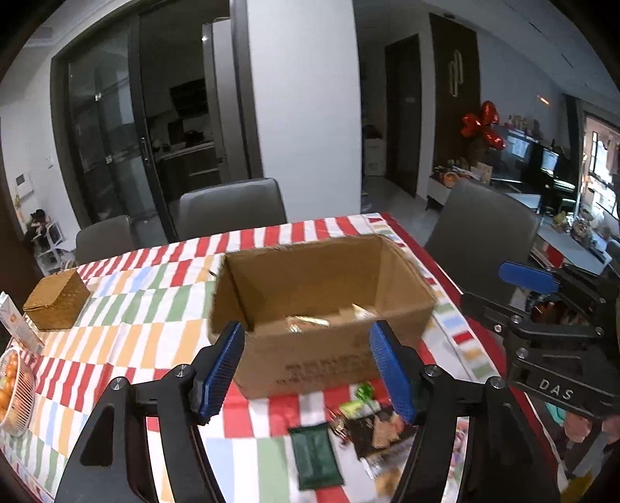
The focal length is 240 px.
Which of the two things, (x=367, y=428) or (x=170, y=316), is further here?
(x=170, y=316)

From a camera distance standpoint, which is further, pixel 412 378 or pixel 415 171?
pixel 415 171

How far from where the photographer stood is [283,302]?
0.38m

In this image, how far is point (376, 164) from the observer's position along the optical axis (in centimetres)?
333.7

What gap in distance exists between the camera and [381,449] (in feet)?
0.69

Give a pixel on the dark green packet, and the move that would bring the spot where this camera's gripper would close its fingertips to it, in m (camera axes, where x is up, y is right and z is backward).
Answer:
(316, 457), offset (-0.195, 0.011, -0.082)

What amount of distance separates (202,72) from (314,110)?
2567 mm

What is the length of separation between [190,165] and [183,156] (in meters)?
0.17

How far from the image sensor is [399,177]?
120.05 inches

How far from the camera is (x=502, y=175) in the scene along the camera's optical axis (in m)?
2.02

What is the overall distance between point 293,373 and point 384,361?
17.6cm

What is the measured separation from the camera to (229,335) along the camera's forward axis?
4.05 inches

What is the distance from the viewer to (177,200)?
3077 mm

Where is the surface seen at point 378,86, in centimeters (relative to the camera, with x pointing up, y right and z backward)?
(267.9, 107.1, -276.6)

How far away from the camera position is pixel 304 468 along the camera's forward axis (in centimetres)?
20.2

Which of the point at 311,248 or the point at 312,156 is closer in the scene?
the point at 311,248

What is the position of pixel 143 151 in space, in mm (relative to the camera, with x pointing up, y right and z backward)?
(728, -1059, -1153)

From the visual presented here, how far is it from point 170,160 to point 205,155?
1.828ft
